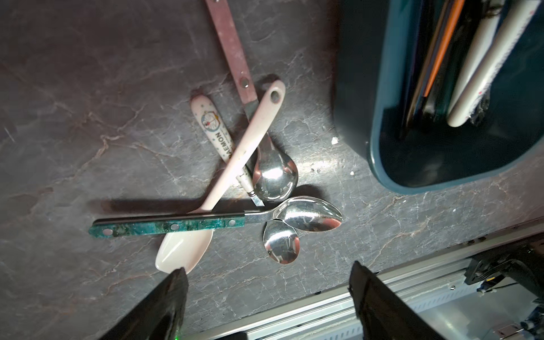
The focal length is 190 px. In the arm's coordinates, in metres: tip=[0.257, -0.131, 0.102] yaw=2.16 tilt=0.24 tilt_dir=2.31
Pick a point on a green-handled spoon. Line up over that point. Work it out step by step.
Green-handled spoon: at (177, 225)
Where the gripper would land: (248, 189)
Gap right in the picture ≈ -0.060 m
Gap up in the picture ≈ -0.019 m
Picture right, in the arm's axes = (cos(yaw), sin(yaw)) = (cos(2.16), sin(2.16)) = (-0.556, 0.831)
Picture up, in the arm's axes = (-sin(yaw), cos(yaw)) = (-0.831, -0.556)
Move = gap right * picture right + gap up * picture up = -0.060 * (-0.556, 0.831) + (-0.019) * (-0.831, -0.556) = (0.049, -0.039) m
New position = tip + move = (0.257, -0.131) + (0.049, -0.039) = (0.306, -0.170) m
Distance to move = sqrt(0.049^2 + (-0.039)^2) = 0.063 m
Lined up to begin with (within 0.02 m)? 0.063 >= 0.02, so no
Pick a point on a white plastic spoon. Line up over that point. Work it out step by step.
White plastic spoon: at (244, 152)
Where the gripper would land: (248, 189)
Gap right in the picture ≈ -0.003 m
Gap up in the picture ≈ 0.036 m
Picture right, in the arm's axes = (cos(yaw), sin(yaw)) = (cos(2.16), sin(2.16)) = (-0.556, 0.831)
Picture up, in the arm's axes = (-sin(yaw), cos(yaw)) = (-0.831, -0.556)
Move = gap right * picture right + gap up * picture up = -0.003 * (-0.556, 0.831) + 0.036 * (-0.831, -0.556) = (-0.028, -0.023) m
New position = tip + move = (0.257, -0.131) + (-0.028, -0.023) = (0.229, -0.154) m
Distance to move = sqrt((-0.028)^2 + (-0.023)^2) = 0.036 m
Lined up to begin with (within 0.02 m)? 0.036 >= 0.02, so no
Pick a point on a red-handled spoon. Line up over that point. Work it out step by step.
Red-handled spoon: at (229, 44)
Where the gripper would land: (248, 189)
Gap right in the picture ≈ -0.007 m
Gap up in the picture ≈ 0.102 m
Picture right, in the arm's axes = (cos(yaw), sin(yaw)) = (cos(2.16), sin(2.16)) = (-0.556, 0.831)
Picture up, in the arm's axes = (-sin(yaw), cos(yaw)) = (-0.831, -0.556)
Move = gap right * picture right + gap up * picture up = -0.007 * (-0.556, 0.831) + 0.102 * (-0.831, -0.556) = (-0.081, -0.063) m
New position = tip + move = (0.257, -0.131) + (-0.081, -0.063) = (0.176, -0.194) m
Distance to move = sqrt((-0.081)^2 + (-0.063)^2) = 0.103 m
Lined up to begin with (within 0.02 m)? 0.103 >= 0.02, so no
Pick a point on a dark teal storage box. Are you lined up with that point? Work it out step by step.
Dark teal storage box: at (373, 147)
Where the gripper would land: (248, 189)
Gap right in the picture ≈ 0.066 m
Gap up in the picture ≈ 0.051 m
Picture right, in the arm's axes = (cos(yaw), sin(yaw)) = (cos(2.16), sin(2.16)) = (-0.556, 0.831)
Picture up, in the arm's axes = (-sin(yaw), cos(yaw)) = (-0.831, -0.556)
Move = gap right * picture right + gap up * picture up = 0.066 * (-0.556, 0.831) + 0.051 * (-0.831, -0.556) = (-0.079, 0.026) m
New position = tip + move = (0.257, -0.131) + (-0.079, 0.026) = (0.178, -0.105) m
Distance to move = sqrt((-0.079)^2 + 0.026^2) = 0.083 m
Lined up (within 0.02 m)? 0.083 >= 0.02, so no
